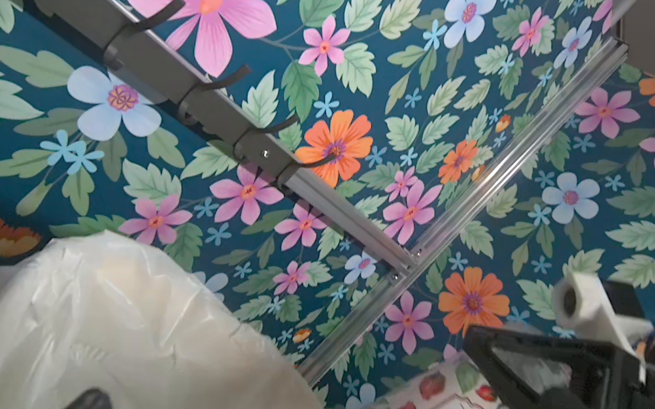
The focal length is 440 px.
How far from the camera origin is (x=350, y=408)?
2.789ft

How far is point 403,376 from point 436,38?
1.836 feet

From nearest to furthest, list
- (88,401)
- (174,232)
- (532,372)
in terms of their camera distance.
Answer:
1. (88,401)
2. (532,372)
3. (174,232)

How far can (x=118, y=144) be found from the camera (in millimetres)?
433

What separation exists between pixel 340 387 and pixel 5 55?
74.1 cm

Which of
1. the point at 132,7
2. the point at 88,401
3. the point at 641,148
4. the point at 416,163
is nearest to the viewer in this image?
the point at 88,401

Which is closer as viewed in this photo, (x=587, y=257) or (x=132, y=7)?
(x=132, y=7)

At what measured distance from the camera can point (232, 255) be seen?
0.613 metres

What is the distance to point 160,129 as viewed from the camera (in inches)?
17.57

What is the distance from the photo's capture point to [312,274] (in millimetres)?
738

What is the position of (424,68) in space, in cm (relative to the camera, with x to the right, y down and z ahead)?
(12.9, -17.0, 56.8)

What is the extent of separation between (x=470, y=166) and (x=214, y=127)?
52.2 centimetres

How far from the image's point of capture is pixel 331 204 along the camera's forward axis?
0.600 m

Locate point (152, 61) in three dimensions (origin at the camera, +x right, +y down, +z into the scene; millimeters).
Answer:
(-145, -112, 358)

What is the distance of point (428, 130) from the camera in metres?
0.653

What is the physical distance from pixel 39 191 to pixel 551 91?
2.619ft

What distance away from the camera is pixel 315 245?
2.277 feet

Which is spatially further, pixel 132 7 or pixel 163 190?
pixel 163 190

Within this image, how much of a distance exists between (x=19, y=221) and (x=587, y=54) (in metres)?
0.888

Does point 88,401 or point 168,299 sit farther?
point 168,299

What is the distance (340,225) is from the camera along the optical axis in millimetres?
700

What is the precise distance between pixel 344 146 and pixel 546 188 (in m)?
0.442

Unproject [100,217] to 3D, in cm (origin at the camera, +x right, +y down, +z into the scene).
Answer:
(-24.2, 1.0, 47.4)
